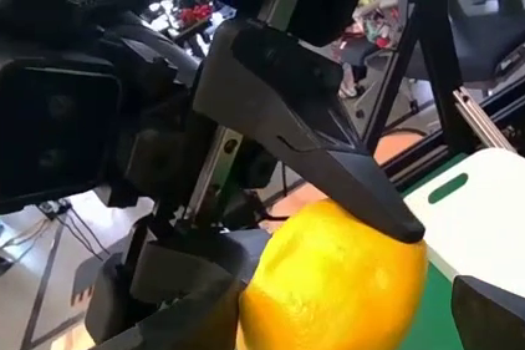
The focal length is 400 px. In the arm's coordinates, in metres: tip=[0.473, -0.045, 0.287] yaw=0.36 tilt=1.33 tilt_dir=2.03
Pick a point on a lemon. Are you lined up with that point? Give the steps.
Lemon: pixel (331, 305)
Going straight down, the gripper lands at: (352, 299)
Offset right in the image ≈ -0.003 m
Offset up in the image ≈ -0.008 m
Image right, in the arm's axes = (cos(yaw), sin(yaw)) = (cos(0.36), sin(0.36)) = (0.936, 0.352)
Image up, in the arm's axes = (-sin(yaw), cos(yaw)) = (-0.352, 0.936)
Move = offset right × image right + offset up × image up = -0.003 × (0.936, 0.352) + (-0.008) × (-0.352, 0.936) = (0.000, -0.009) m
Target = tip + move = (0.473, -0.045) + (0.000, -0.009) = (0.473, -0.054) m
Length of the move = √(0.000² + (-0.009)²) = 0.009 m
Lined up (within 0.02 m)? 0.009 < 0.02, so yes
